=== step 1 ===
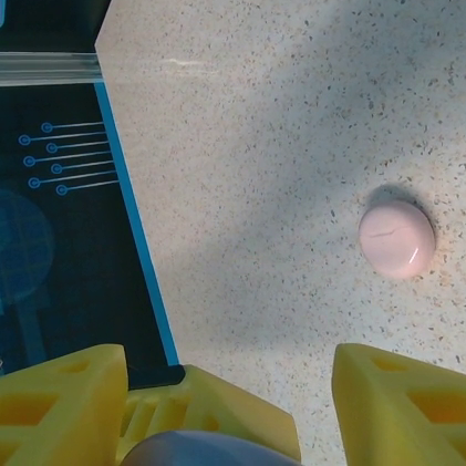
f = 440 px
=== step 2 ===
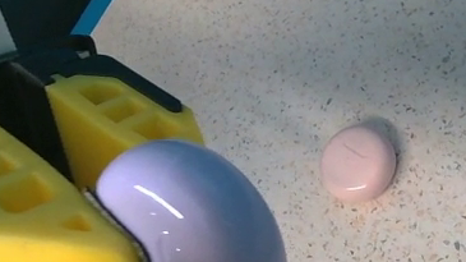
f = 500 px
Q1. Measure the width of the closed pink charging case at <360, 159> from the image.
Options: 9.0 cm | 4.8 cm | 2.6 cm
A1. 4.8 cm

